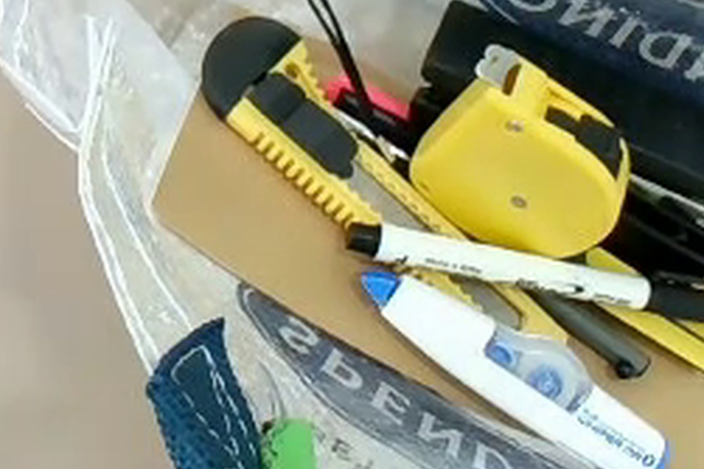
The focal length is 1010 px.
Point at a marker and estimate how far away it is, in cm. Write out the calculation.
Position in the image: (525, 374)
Edges: (491, 404), (534, 338)
Size in the image = √((534 - 491)² + (404 - 338)²) = 79 px
Actual size ≈ 1.7 cm
Distance = focal length × actual size / size in the image = 1010 × 1.7 / 79 = 21.7 cm
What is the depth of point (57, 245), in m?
0.345
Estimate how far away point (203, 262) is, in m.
0.193
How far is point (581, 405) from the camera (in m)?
0.215
